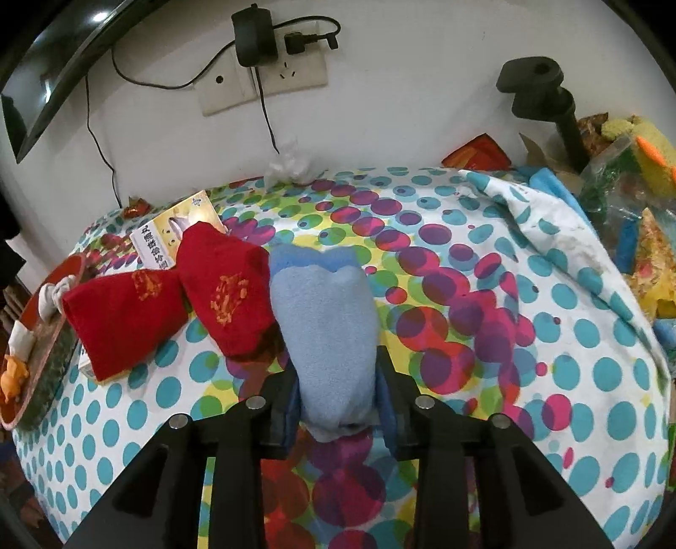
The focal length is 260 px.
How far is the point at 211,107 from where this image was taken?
0.812 ft

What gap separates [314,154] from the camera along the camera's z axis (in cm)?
29.9

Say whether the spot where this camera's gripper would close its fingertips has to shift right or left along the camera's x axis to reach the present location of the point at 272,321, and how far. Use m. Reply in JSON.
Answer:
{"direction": "left", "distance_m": 0.038}

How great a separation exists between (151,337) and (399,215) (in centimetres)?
23.3

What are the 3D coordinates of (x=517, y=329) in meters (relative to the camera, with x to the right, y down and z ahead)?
(0.113, 0.027, 0.133)

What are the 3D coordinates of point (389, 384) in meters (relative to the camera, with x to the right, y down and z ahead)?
(0.019, 0.035, 0.088)

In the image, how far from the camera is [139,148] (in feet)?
0.945

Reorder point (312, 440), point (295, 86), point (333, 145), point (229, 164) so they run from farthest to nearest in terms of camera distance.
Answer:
point (229, 164) → point (333, 145) → point (295, 86) → point (312, 440)

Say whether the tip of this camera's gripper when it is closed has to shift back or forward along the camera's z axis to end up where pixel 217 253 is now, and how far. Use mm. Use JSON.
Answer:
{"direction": "forward", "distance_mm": 30}

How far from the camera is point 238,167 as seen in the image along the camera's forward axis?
1.057 ft

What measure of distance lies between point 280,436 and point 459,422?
5.5cm

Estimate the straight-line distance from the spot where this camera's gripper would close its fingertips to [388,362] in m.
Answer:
0.034

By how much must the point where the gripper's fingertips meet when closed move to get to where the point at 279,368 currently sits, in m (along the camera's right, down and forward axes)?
(-0.035, 0.012, 0.015)

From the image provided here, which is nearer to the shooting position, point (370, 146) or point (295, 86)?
point (295, 86)

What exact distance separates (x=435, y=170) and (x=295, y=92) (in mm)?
193

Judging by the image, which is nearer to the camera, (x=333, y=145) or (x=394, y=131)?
(x=394, y=131)

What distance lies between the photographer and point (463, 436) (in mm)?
64

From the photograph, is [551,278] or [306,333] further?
[551,278]

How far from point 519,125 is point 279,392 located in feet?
1.217

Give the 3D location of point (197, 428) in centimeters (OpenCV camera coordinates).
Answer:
(-4.6, 4.7, 6.6)

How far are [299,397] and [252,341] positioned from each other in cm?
5.7

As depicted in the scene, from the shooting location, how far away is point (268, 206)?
274 millimetres

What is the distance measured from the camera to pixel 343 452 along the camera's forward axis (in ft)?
0.354

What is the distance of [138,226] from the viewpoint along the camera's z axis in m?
0.336

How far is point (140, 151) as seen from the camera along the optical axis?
29.4 centimetres

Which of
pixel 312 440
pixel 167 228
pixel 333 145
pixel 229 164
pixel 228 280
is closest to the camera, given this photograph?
pixel 312 440

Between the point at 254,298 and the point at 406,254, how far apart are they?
0.115m
